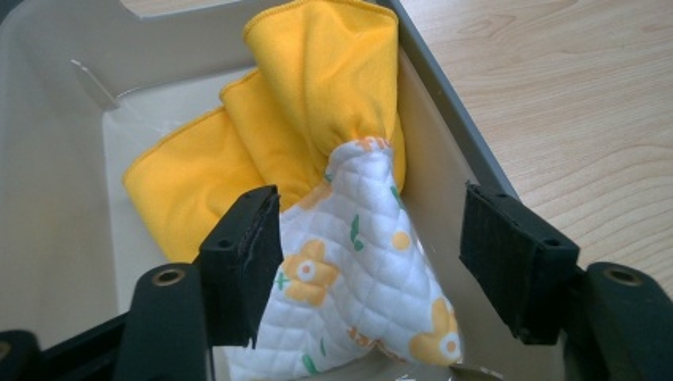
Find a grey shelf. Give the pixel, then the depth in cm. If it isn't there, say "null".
null

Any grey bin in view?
yep

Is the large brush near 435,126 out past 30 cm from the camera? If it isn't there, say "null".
null

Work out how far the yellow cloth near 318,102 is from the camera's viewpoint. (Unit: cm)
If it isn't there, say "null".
14.1

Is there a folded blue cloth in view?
nope

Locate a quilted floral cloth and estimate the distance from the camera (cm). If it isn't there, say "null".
357,278, 13.3 cm

